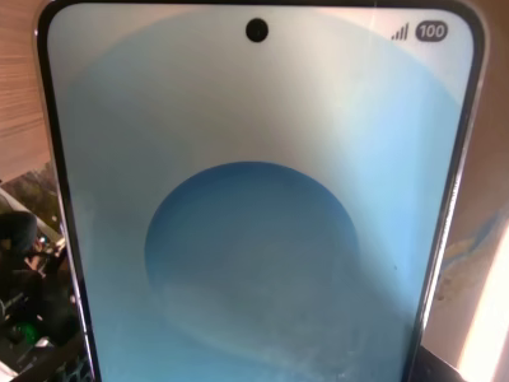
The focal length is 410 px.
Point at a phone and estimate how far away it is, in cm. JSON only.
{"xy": [260, 111], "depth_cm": 6.8}
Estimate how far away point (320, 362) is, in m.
0.087
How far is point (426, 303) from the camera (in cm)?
8.1
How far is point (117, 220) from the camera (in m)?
0.076
